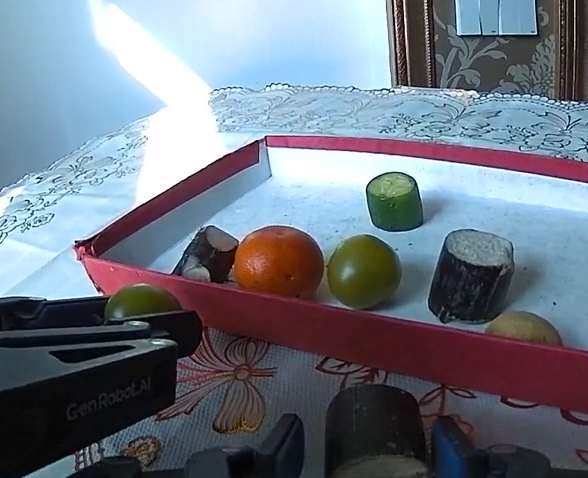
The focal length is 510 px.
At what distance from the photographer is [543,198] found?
12.19 inches

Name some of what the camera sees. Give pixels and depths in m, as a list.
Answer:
- tray [521,378]: 0.168 m
- green tomato [362,270]: 0.231 m
- green cylinder [394,200]: 0.294 m

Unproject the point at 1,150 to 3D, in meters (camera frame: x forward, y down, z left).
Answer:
(0.881, -0.183, 0.567)

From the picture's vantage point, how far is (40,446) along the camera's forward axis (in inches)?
3.74

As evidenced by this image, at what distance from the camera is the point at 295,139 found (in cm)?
39.5

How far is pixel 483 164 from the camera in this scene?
1.070 ft

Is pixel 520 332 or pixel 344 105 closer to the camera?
pixel 520 332

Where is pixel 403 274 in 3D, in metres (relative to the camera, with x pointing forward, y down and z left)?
(0.264, 0.018, -0.056)

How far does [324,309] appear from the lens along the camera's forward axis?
0.20 metres

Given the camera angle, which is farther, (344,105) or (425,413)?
(344,105)

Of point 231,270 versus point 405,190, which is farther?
point 405,190

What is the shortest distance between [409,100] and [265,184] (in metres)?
0.29

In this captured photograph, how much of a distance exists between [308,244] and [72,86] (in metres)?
0.80

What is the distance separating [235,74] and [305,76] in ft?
0.42

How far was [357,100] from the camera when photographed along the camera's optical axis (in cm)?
63.6

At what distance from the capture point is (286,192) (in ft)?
1.26

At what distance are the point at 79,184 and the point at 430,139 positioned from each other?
13.85 inches

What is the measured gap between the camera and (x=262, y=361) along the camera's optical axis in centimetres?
22.3
